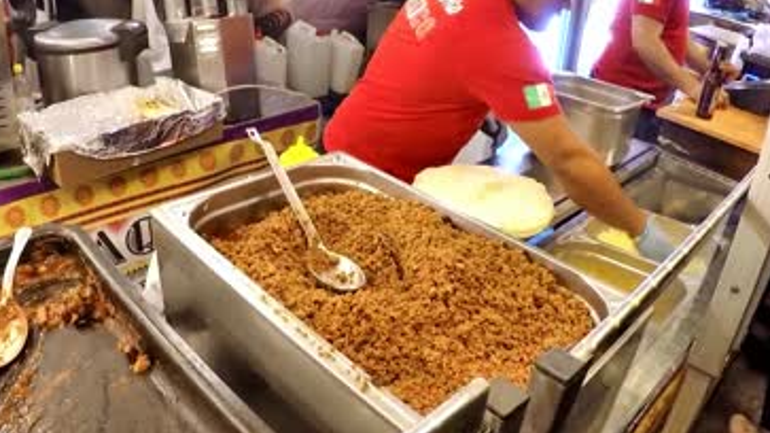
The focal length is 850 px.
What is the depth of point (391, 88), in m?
1.983
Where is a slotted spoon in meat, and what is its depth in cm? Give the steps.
Location: (317, 255)
Edge pixels: (251, 128), (348, 291)
Size in pixels = √((348 - 251)² + (291 - 128)²) = 190 px
Actual size ≈ 29.4 cm
Distance = focal length · actual size / size in pixels = 850 · 29.4 / 190 = 131.5 cm
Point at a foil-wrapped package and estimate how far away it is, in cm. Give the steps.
Location: (119, 122)
Edge pixels: (22, 141), (223, 105)
Size in pixels = √((223 - 22)² + (141 - 105)²) = 204 px
Actual size ≈ 51.3 cm
Distance = focal length · actual size / size in pixels = 850 · 51.3 / 204 = 213.8 cm
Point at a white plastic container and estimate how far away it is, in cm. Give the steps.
Location: (308, 60)
Edge pixels: (302, 22), (315, 96)
Size in pixels = √((315 - 302)² + (96 - 22)²) = 75 px
Actual size ≈ 29.1 cm
Distance = focal length · actual size / size in pixels = 850 · 29.1 / 75 = 329.8 cm
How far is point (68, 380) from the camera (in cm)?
123.6
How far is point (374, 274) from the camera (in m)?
1.323
